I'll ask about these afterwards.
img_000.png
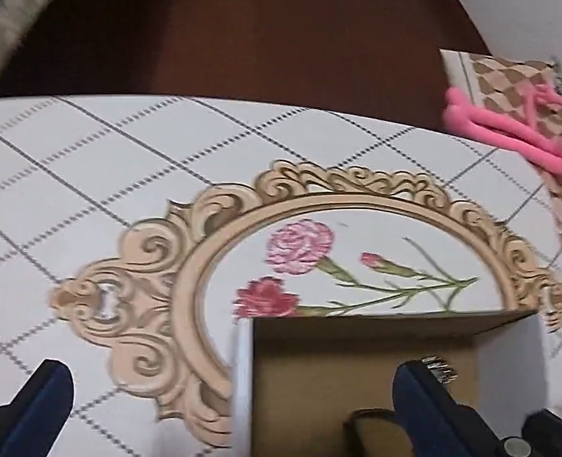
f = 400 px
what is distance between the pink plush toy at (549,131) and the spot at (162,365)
91 centimeters
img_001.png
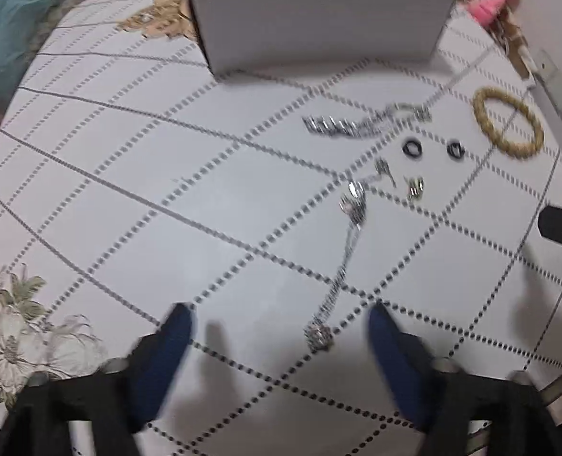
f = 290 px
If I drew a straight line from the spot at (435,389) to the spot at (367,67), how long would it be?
21 centimeters
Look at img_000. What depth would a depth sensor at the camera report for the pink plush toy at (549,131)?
74 centimeters
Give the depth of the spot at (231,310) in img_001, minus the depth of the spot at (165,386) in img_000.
-7 centimeters
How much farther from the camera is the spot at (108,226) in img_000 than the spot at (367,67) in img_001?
6 centimeters
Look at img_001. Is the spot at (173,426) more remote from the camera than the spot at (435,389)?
yes
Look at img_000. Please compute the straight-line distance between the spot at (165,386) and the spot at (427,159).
27 centimeters
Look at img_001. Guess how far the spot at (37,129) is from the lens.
19 centimeters
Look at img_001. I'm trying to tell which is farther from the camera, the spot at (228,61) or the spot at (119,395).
the spot at (228,61)
